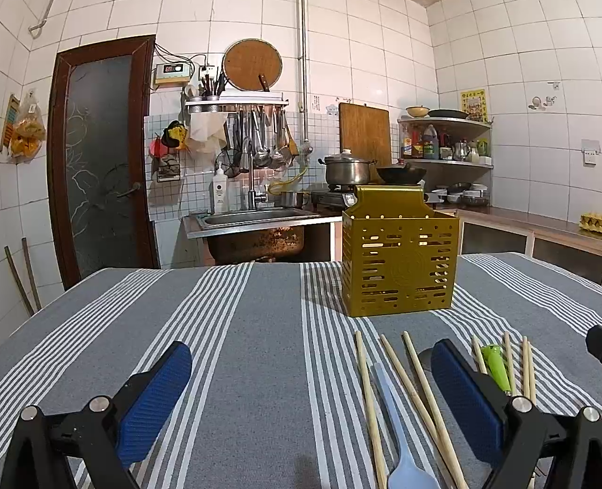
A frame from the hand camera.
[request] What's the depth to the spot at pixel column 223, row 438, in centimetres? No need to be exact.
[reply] 17 centimetres.
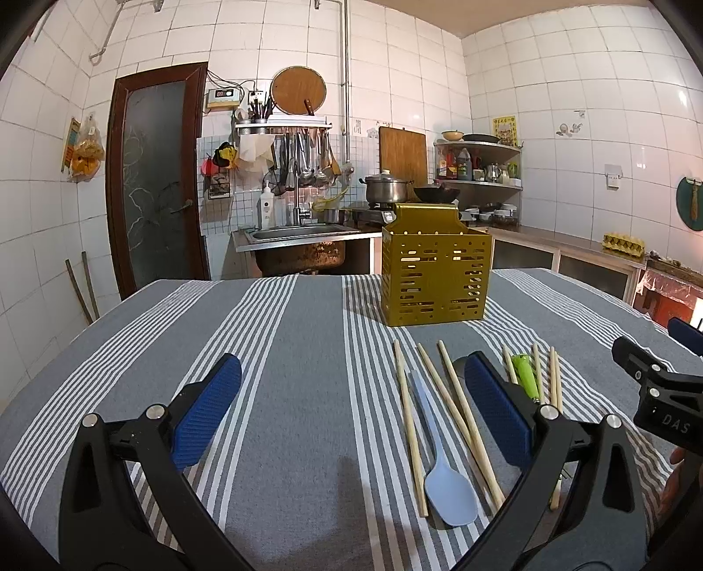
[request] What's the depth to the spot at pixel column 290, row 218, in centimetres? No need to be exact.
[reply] 160 centimetres.
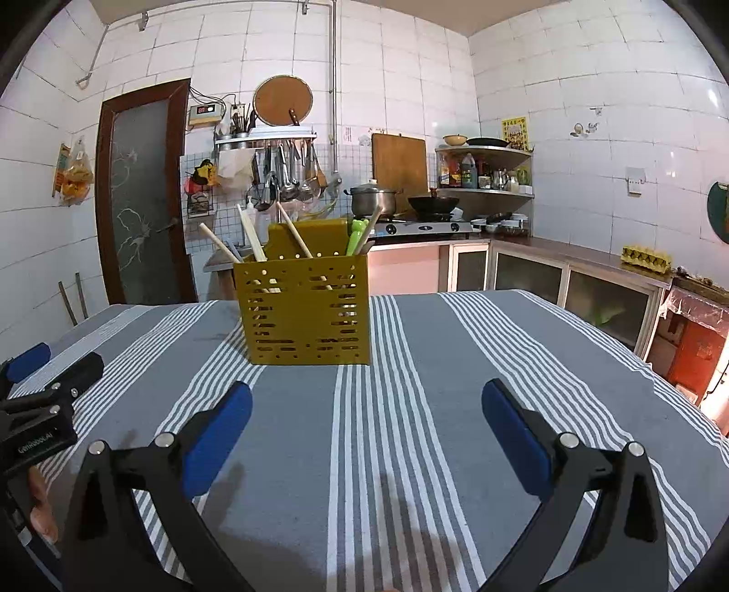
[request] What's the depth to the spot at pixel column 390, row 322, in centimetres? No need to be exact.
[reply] 43 centimetres.
